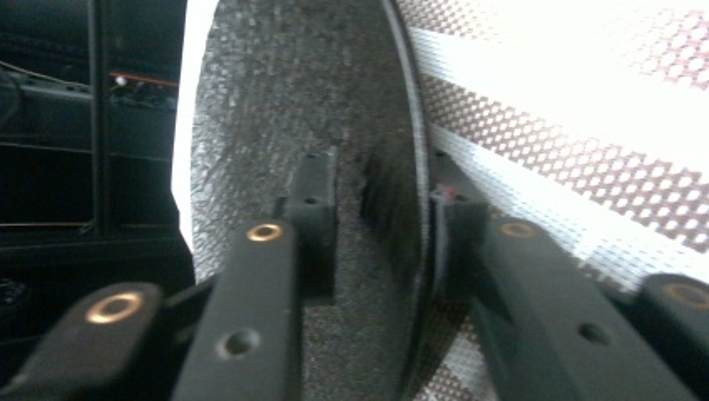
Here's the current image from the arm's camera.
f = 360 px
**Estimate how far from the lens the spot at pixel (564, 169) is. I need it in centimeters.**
Approx. 8.9 cm.

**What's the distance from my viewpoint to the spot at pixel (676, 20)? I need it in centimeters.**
Approx. 7.2 cm.

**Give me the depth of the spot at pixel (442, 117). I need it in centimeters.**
Approx. 11.7 cm.

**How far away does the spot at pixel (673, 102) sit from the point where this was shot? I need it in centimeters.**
Approx. 7.2 cm.

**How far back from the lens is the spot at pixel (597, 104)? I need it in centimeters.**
Approx. 8.2 cm.

